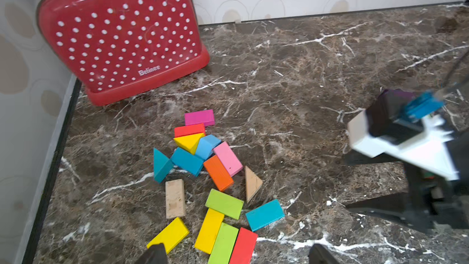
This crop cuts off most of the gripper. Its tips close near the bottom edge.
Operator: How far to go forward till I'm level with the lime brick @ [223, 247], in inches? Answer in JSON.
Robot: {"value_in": 5.2}
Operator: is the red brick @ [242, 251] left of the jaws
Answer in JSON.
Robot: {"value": false}
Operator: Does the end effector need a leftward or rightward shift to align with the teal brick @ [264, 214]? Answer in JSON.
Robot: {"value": "right"}
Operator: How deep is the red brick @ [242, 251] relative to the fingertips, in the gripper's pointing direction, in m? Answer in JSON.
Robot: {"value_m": 0.127}
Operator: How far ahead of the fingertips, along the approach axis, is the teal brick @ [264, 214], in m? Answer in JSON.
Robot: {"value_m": 0.167}
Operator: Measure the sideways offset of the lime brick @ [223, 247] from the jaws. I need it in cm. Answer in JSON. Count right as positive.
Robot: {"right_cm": -1.9}
